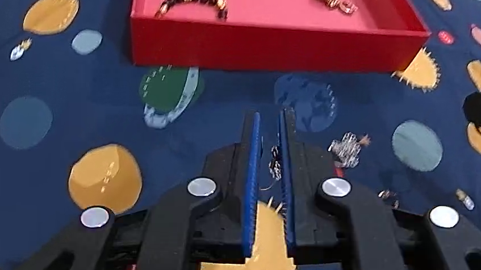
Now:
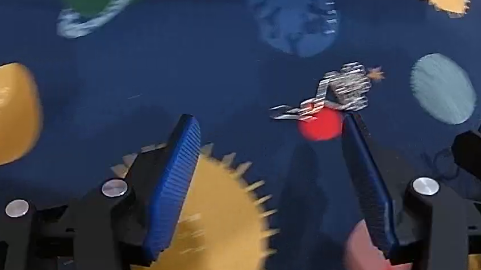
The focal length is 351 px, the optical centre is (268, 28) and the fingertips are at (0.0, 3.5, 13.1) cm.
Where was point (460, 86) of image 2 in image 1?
[430, 143]
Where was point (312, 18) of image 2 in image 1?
[319, 105]
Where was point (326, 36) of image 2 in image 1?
[329, 116]
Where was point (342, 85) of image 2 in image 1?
[342, 150]
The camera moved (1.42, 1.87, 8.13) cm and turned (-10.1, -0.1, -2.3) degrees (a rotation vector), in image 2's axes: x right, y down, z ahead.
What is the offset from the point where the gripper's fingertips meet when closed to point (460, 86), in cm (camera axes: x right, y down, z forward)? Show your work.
Match in image 1: (430, 143)
Lens distortion: noticeable, but triangulation still works here
Corrected for the turn = (430, 143) rotated by (10.1, 0.1, 2.3) degrees = (421, 84)
Parallax in x = 421 - 460 = -39 px
Pixels from centre = 421 - 268 = 153 px
Depth = (focal length · move right - pixels from centre · move ahead) / parallax = (351 · 1.42 - 153 · 8.13) / (-39) = (498.42 - 1243.89) / (-39) = -745.47 / (-39) = 19.1 cm
Right of the camera ≈ 11.9 cm
Down from the camera ≈ 3.5 cm
Offset = (right, down, depth) - fingertips = (11.9, 3.5, 19.1) - (0.0, 3.5, 13.1) = (11.9, 0.0, 6.0) cm
Is that point where the fingertips would close? no
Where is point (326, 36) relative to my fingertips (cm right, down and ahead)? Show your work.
Match in image 1: (329, 116)
Lens distortion: too large to triangulate
Estimated depth ≈ 18.5 cm
Right of the camera = (x - centre x) · depth / focal length = (326 - 268) · 18.5 / 351 = 3.1 cm
Down from the camera = (y - centre y) · depth / focal length = (36 - 28) · 18.5 / 351 = 0.4 cm
Offset = (right, down, depth) - fingertips = (3.1, 0.4, 18.5) - (0.0, 3.5, 13.1) = (3.1, -3.1, 5.4) cm
Is that point where the fingertips would close? no
